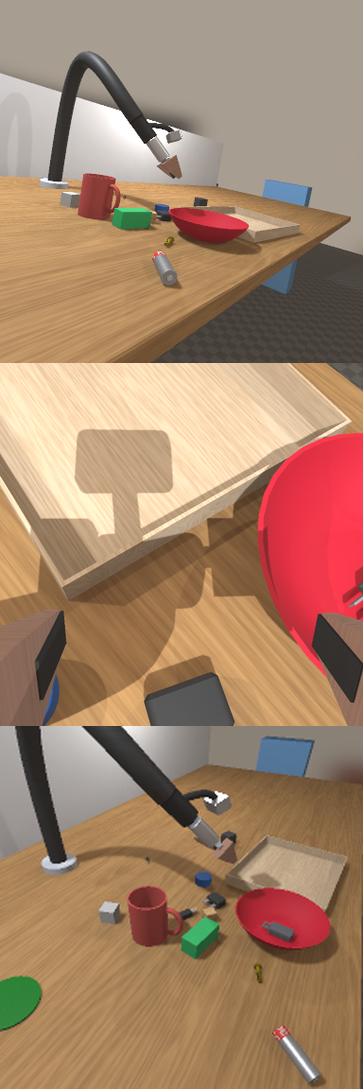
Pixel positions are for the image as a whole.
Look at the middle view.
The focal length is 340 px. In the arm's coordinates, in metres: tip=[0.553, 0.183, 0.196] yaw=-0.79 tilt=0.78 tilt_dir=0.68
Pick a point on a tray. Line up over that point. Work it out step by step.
Tray: pixel (129, 447)
Spot straight below the gripper: (151, 666)
Offset right in the picture ≈ -0.020 m
Offset up in the picture ≈ 0.152 m
Picture right, in the arm's axes = (cos(yaw), sin(yaw)) = (cos(-0.79), sin(-0.79)) = (0.704, -0.710)
Picture up, in the arm's axes = (-sin(yaw), cos(yaw)) = (0.710, 0.704)
Move = offset right × picture right + offset up × picture up = -0.020 × (0.704, -0.710) + 0.152 × (0.710, 0.704) = (0.094, 0.121) m
Target = tip + move = (0.553, 0.183) + (0.094, 0.121) = (0.647, 0.304) m
Length of the move = √(0.094² + 0.121²) = 0.153 m
Already lined up (within 0.02 m)? 0.153 ≥ 0.02, so no
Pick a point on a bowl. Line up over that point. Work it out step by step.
Bowl: pixel (331, 529)
Spot straight below the gripper: (151, 666)
Offset right in the picture ≈ 0.126 m
Offset up in the picture ≈ 0.095 m
Picture right, in the arm's axes = (cos(yaw), sin(yaw)) = (cos(-0.79), sin(-0.79)) = (0.704, -0.710)
Picture up, in the arm's axes = (-sin(yaw), cos(yaw)) = (0.710, 0.704)
Move = offset right × picture right + offset up × picture up = 0.126 × (0.704, -0.710) + 0.095 × (0.710, 0.704) = (0.156, -0.023) m
Target = tip + move = (0.553, 0.183) + (0.156, -0.023) = (0.709, 0.160) m
Length of the move = √(0.156² + (-0.023)²) = 0.158 m
Already lined up (within 0.02 m)? 0.158 ≥ 0.02, so no
